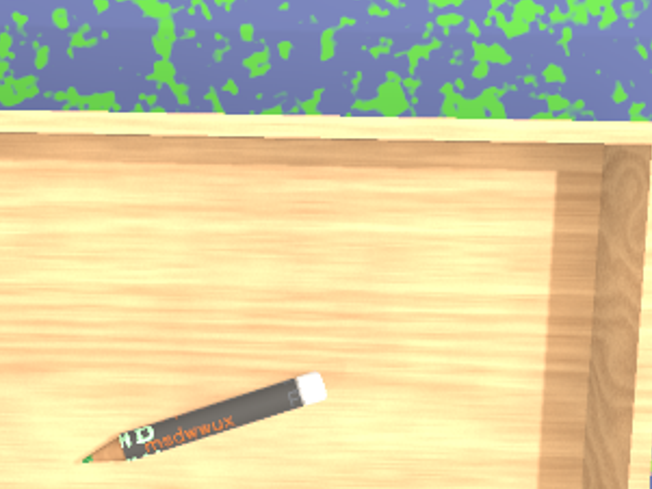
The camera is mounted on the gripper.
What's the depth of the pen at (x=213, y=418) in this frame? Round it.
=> About 14 in.
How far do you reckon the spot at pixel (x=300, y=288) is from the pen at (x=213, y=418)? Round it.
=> They're about 2 in apart.
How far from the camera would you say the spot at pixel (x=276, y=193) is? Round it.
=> Estimated at 15 in.
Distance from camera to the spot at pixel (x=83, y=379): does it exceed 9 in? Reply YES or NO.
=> YES
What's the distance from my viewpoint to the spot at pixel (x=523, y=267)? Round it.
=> 15 in, roughly.
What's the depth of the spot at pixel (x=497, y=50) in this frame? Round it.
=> About 15 in from the camera.
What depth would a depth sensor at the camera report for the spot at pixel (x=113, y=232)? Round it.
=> Estimated at 14 in.
